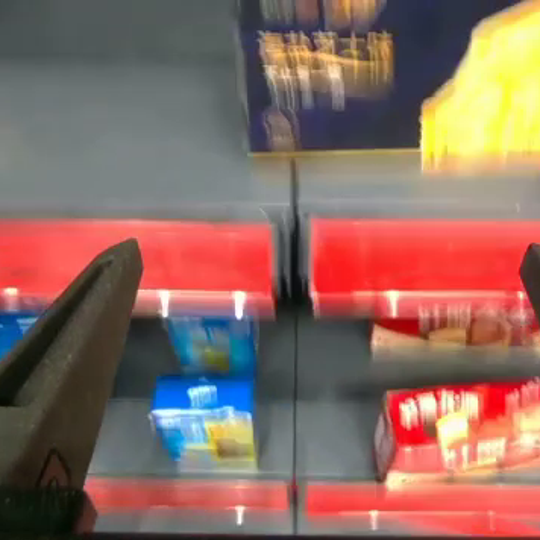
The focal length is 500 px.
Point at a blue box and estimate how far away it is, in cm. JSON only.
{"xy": [216, 340], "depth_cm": 59.1}
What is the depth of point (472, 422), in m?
0.507
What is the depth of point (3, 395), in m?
0.078
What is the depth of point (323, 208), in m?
0.247
